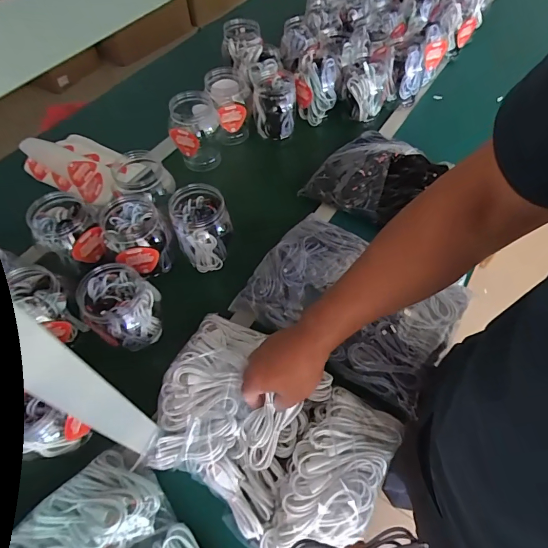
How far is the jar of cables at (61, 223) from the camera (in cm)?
69.3
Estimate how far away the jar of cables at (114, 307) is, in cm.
61.6
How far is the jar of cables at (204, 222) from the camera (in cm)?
71.4
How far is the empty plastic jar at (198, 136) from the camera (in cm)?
89.1
